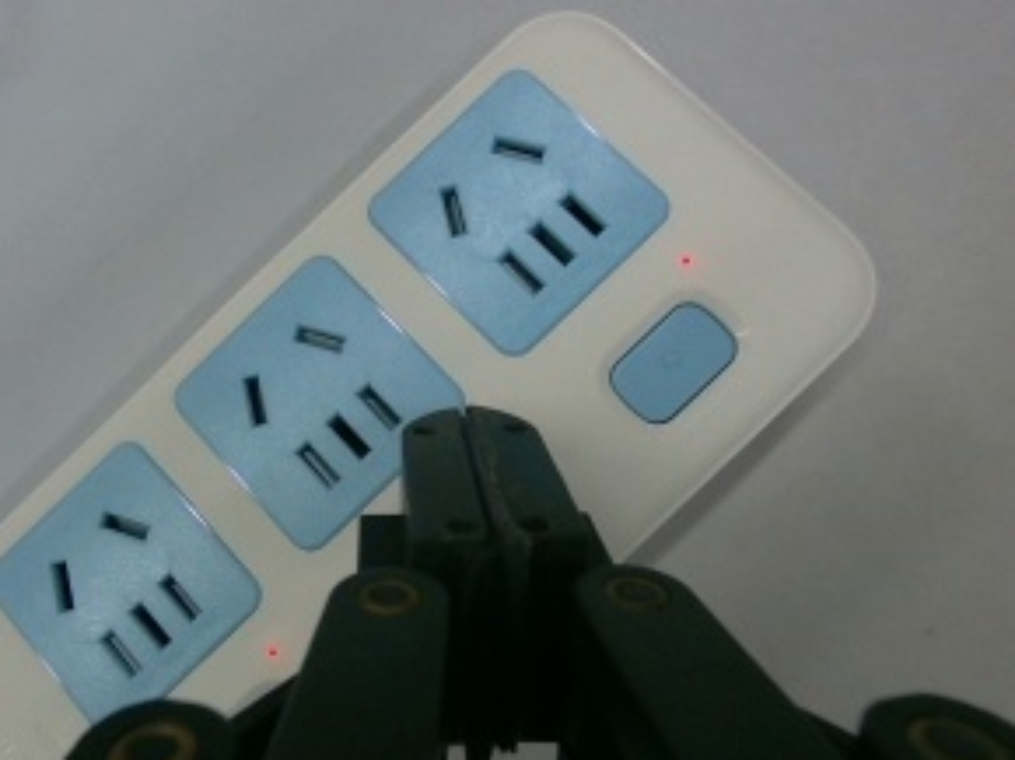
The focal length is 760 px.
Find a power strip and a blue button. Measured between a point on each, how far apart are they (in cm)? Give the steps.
Power strip: pixel (575, 271), depth ≈ 11.5 cm
Blue button: pixel (684, 355), depth ≈ 11.1 cm
Gap across the image ≈ 2.0 cm
Depth gap = 11.5 - 11.1 = 0.4 cm
Total distance = √(gap across the image² + depth gap²) = √(2.0² + 0.4²) = 2.0 cm
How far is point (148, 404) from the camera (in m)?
0.121
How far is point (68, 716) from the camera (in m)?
0.116
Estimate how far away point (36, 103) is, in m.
0.166
